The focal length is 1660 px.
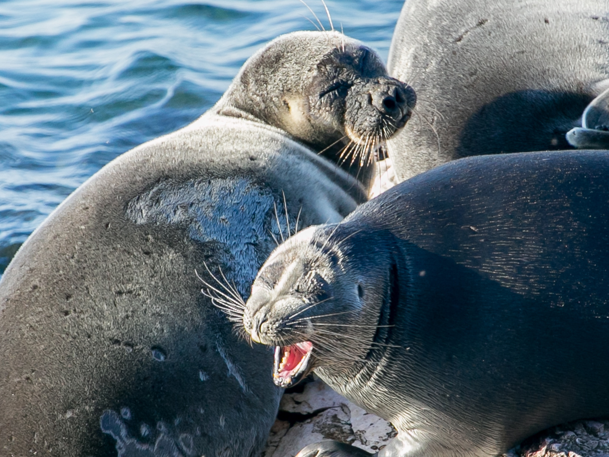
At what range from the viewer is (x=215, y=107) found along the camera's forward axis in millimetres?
11032

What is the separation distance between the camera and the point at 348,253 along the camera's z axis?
5.64 meters

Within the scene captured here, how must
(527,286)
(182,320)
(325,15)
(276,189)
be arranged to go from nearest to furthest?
(527,286) < (182,320) < (276,189) < (325,15)

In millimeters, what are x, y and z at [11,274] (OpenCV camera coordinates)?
(-1388, 217, 7834)

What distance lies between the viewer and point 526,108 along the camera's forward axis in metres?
9.43

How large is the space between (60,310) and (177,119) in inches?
380

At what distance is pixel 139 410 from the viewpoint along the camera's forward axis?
6837 millimetres

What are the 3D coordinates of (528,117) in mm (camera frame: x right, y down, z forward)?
(1272, -631, 9389)

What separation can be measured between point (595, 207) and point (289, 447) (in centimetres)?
225

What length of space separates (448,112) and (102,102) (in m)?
9.09

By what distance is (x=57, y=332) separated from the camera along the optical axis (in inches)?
281

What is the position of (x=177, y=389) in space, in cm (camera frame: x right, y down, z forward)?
(-54, 68, 698)

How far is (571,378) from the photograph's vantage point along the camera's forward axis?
5.42 m

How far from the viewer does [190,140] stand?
9235mm

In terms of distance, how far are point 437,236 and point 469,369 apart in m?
0.50

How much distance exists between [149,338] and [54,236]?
103 cm

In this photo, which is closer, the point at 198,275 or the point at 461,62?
the point at 198,275

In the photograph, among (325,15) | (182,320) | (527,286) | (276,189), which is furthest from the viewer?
(325,15)

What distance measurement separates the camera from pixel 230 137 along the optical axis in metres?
9.43

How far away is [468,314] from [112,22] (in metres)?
18.9

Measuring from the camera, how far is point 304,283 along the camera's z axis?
18.0 ft

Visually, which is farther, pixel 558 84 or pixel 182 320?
pixel 558 84

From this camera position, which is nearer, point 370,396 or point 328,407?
point 370,396
